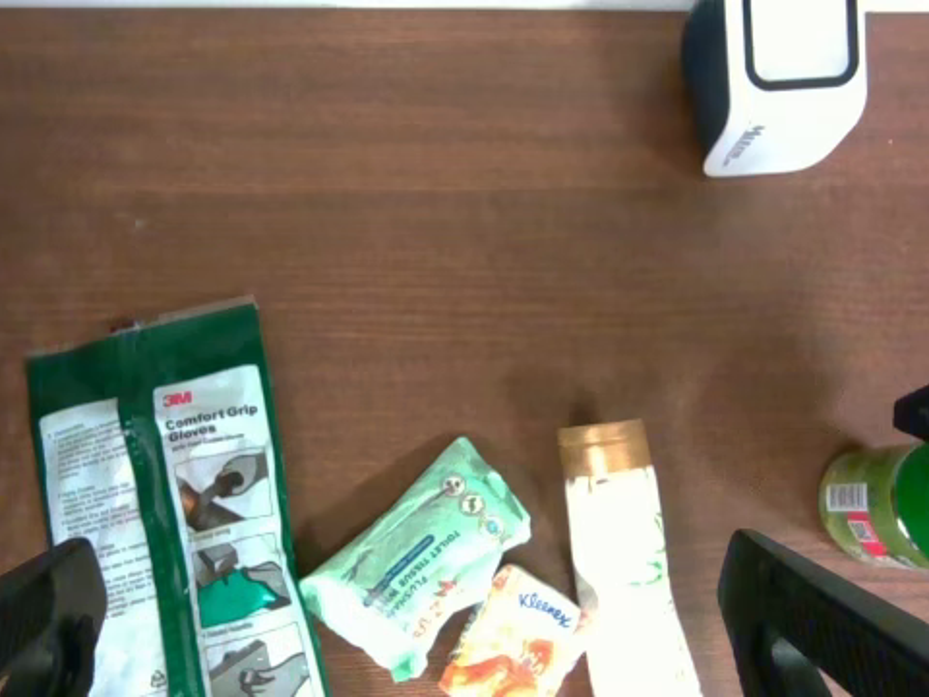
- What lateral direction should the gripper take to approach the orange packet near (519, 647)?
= right
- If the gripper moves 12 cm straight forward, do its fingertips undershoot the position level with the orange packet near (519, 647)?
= yes
